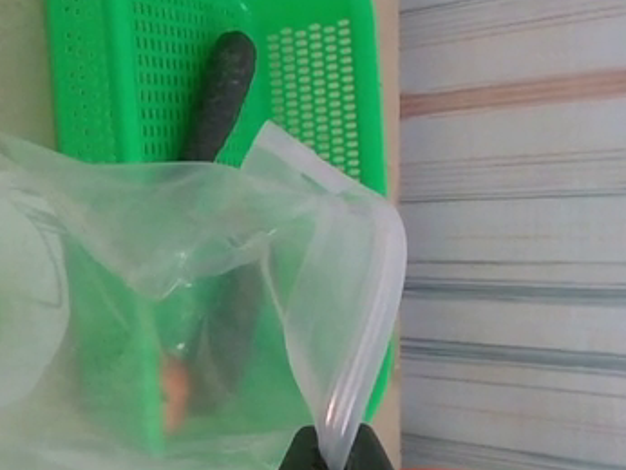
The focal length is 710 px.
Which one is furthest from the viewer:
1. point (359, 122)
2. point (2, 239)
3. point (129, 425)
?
point (359, 122)

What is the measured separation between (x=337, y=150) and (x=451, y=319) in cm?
35.1

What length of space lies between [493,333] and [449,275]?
8.3 cm

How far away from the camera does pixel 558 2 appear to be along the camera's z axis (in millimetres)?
770

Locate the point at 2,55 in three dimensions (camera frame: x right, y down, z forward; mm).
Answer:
(-172, -100, 389)

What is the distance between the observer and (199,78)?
0.52 m

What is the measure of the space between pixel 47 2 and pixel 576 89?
22.34 inches

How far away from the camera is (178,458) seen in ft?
1.32

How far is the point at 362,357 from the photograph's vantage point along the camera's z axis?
0.11m

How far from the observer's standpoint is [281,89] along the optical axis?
0.57 meters

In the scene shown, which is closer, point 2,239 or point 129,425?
point 2,239

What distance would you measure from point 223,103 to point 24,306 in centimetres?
19.8

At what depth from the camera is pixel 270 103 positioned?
580mm

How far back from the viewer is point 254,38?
56.9cm

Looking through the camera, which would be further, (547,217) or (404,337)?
(404,337)

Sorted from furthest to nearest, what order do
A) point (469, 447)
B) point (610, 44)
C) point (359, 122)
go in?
point (469, 447)
point (610, 44)
point (359, 122)

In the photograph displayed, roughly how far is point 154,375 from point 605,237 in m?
0.54

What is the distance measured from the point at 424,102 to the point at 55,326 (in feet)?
1.94

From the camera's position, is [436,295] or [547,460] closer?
[547,460]

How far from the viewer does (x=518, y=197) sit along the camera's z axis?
31.27 inches

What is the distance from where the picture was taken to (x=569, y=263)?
0.76 metres

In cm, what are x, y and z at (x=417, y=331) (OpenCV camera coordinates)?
(12.6, 11.7, 85.8)

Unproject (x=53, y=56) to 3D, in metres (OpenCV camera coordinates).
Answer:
(-0.150, -0.103, 0.405)
